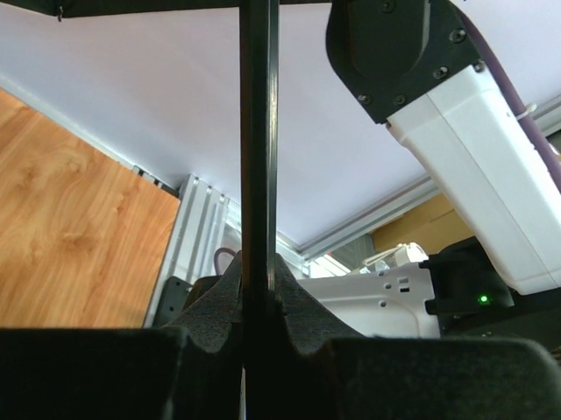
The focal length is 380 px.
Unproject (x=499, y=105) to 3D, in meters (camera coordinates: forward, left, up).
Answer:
(0.201, -0.113, 0.054)

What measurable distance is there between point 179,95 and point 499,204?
0.466 m

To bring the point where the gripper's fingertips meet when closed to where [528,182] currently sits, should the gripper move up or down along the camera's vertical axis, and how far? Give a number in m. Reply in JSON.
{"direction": "up", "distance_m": 0.035}

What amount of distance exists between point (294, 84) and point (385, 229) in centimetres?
267.2

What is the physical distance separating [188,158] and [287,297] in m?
0.591

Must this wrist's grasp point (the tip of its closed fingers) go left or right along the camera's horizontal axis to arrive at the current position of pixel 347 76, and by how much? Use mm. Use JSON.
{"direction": "right", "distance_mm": 42}

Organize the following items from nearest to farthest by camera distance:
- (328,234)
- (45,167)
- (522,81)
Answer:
1. (45,167)
2. (522,81)
3. (328,234)

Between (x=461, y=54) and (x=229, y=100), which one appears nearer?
(x=461, y=54)

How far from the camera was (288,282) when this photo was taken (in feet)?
0.357

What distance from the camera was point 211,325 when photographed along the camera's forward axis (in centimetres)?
7.7

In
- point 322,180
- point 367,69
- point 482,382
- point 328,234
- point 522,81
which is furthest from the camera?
point 328,234

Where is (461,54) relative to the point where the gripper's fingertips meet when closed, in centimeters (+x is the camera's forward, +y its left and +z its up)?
(3.3, -9.4, 9.2)

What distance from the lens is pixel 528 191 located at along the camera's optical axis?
0.756 feet

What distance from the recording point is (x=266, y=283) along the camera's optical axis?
0.286 ft

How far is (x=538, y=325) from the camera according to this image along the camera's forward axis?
275 millimetres

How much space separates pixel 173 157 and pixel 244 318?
604mm

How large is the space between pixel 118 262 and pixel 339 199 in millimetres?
402

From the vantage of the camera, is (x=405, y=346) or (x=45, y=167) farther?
(x=45, y=167)

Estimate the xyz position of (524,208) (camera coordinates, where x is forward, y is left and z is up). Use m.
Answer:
(0.238, -0.149, 0.001)

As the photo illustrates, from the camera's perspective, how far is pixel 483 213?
24.4cm

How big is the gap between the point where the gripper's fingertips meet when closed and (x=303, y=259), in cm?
65.1

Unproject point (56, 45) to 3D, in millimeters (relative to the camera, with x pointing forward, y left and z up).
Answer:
(506, 310, 227)

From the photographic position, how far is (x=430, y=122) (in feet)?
0.681

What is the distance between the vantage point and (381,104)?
20.2 centimetres

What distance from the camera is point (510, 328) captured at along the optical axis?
0.282m

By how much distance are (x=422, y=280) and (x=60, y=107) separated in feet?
1.798

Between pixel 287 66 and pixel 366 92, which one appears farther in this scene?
pixel 287 66
